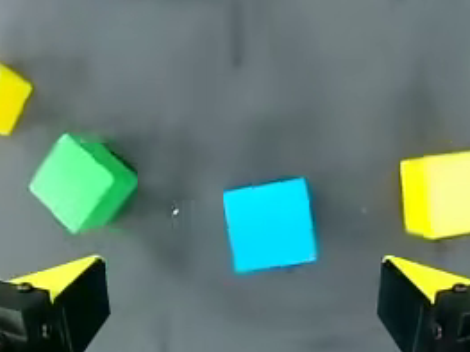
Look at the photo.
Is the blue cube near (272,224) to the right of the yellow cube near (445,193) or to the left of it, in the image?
left
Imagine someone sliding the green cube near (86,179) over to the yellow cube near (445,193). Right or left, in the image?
right
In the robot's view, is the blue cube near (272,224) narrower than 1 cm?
no
